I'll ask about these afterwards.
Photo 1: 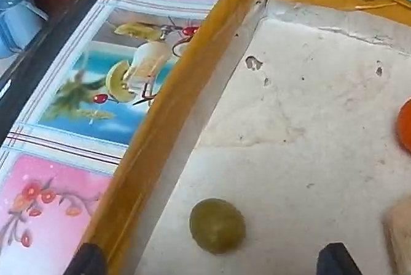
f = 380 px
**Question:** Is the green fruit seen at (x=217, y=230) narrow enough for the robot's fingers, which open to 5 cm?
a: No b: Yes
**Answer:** b

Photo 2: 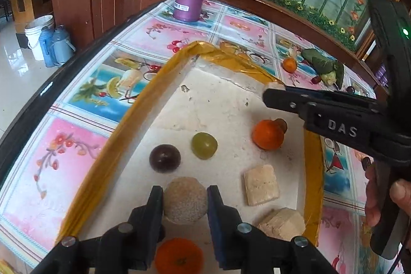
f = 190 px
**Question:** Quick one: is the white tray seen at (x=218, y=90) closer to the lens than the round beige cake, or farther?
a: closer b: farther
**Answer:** b

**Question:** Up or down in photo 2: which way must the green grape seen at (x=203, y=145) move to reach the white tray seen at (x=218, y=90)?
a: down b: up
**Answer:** b

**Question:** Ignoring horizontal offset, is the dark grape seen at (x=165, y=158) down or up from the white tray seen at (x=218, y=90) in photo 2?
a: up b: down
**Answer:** b

